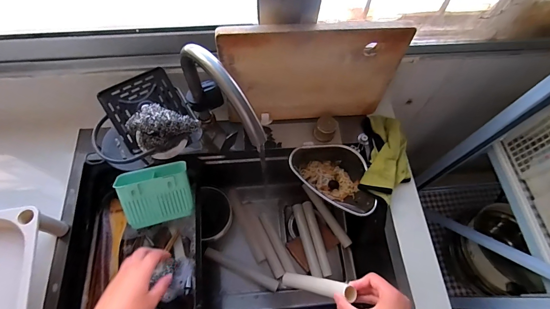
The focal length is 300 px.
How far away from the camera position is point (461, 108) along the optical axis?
859mm

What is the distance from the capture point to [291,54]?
555 mm

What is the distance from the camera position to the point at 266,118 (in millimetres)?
696

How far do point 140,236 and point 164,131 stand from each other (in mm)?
287

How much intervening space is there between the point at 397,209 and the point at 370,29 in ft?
1.19

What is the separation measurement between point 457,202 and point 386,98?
1.948 feet

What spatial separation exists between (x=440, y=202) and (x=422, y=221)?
1.795 feet

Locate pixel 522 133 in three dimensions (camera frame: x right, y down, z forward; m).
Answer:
(0.546, -0.047, 0.668)

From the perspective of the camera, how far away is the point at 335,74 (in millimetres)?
602

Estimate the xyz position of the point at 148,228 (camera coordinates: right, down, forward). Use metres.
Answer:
(-0.276, 0.162, 0.661)

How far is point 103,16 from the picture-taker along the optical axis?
94.8 cm

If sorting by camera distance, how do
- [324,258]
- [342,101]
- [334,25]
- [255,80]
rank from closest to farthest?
[334,25]
[255,80]
[342,101]
[324,258]

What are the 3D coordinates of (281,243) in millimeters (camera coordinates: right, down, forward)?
(17, 239, 814)

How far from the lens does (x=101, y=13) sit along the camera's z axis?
946mm

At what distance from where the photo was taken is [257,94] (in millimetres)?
634

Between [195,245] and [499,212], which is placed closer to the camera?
[195,245]

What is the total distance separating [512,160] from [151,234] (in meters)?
0.84

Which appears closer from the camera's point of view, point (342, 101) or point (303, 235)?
point (342, 101)

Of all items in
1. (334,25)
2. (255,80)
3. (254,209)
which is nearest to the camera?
(334,25)

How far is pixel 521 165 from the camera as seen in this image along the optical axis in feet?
2.26

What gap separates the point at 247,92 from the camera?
2.035ft

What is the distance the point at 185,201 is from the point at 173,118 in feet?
0.75

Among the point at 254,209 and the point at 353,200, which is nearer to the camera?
the point at 353,200
